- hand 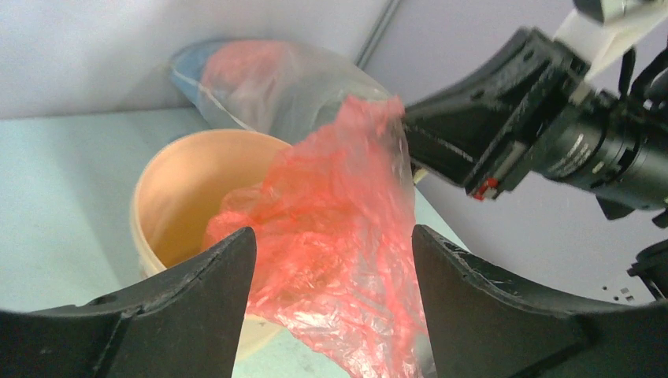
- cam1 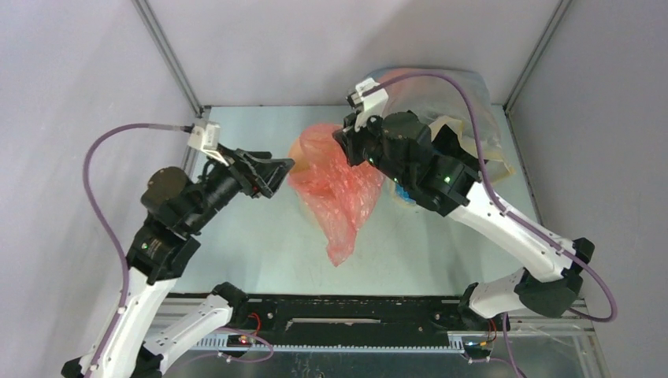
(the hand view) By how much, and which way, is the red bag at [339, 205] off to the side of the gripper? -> 0.5 cm right
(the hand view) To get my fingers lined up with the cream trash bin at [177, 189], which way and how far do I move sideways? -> 19.8 cm left
